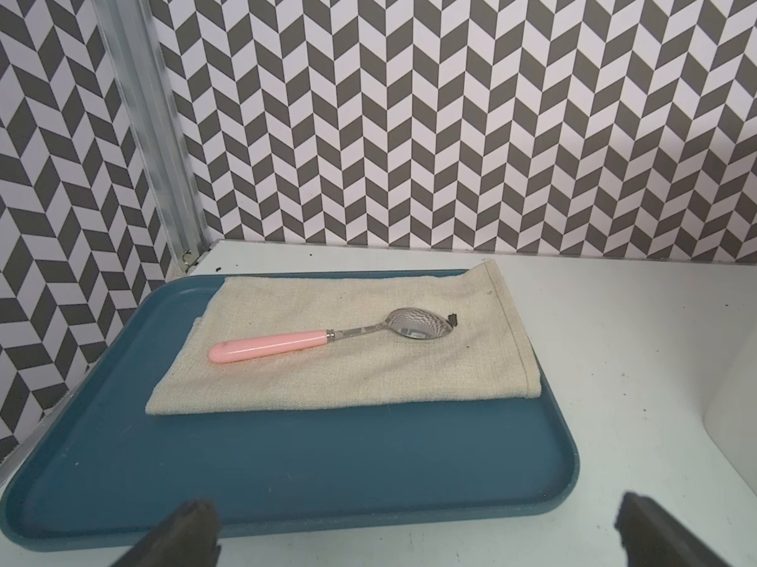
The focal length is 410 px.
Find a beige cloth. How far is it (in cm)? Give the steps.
Pixel: (382, 367)
Edges: (184, 346), (523, 328)
Size in the image = sqrt((523 - 184)^2 + (346 - 328)^2) = 339 px
Actual size: about 26.4 cm
Depth = focal length * actual size / size in the image = 410 * 26.4 / 339 = 31.9 cm
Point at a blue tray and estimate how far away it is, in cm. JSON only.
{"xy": [415, 463], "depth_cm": 25.0}
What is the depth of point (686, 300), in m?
0.404
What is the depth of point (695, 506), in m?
0.234
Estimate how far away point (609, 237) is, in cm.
49.9
